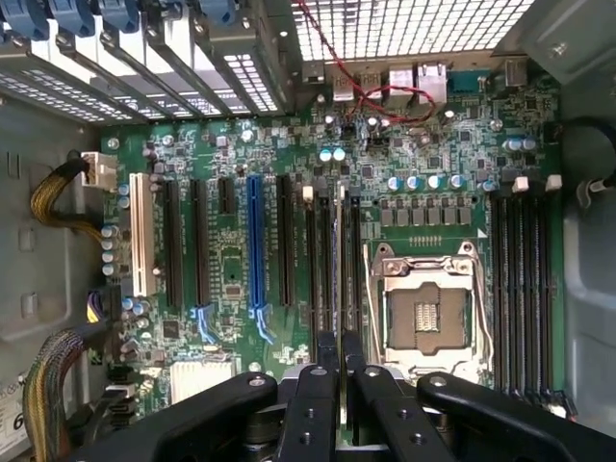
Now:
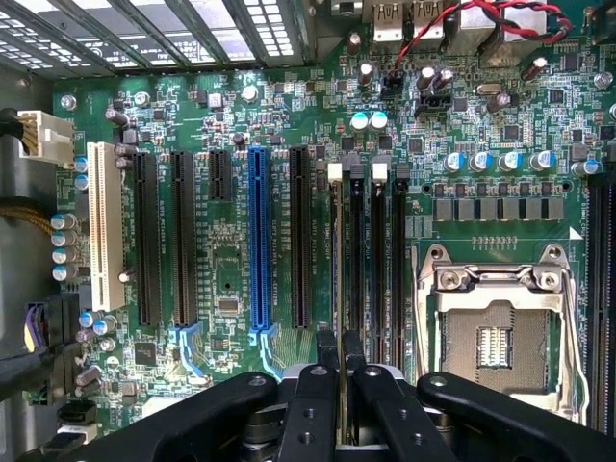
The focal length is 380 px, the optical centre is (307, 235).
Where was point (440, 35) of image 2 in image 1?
[379, 96]
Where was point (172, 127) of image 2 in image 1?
[190, 161]
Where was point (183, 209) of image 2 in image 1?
[199, 221]
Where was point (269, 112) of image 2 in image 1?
[261, 149]
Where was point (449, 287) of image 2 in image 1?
[392, 273]
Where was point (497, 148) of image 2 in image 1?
[425, 173]
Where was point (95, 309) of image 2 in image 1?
[136, 295]
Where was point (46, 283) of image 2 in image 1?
[96, 277]
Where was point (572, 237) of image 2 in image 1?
[479, 236]
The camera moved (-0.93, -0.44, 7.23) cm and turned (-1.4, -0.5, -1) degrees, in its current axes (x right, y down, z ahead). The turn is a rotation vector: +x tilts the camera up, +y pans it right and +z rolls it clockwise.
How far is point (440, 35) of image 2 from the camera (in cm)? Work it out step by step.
Same point in image 1: (379, 96)
Lens distortion: small
Without the rotation = (379, 96) rotated by (1.4, 0.5, 1) degrees = (386, 86)
Shift in x = 386 - 440 = -54 px
Pixels from centre = 386 - 307 = 79 px
Depth = (focal length · move right - pixels from centre · move ahead) / shift = (380 · (-0.93) - 79 · 7.23) / (-54) = (-353.4 - 571.17) / (-54) = -924.57 / (-54) = 17.1 cm
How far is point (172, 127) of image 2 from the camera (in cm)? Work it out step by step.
Same point in image 1: (190, 161)
Lens distortion: small
Without the rotation = (190, 161) rotated by (1.4, 0.5, 1) degrees = (194, 150)
Shift in y = 150 - 127 = 23 px
Pixels from centre = 150 - 235 = -85 px
Depth = (focal length · move down - pixels from centre · move ahead) / shift = (380 · (-0.44) - (-85) · 7.23) / 23 = (-167.2 - (-614.55)) / 23 = 447.35 / 23 = 19.4 cm
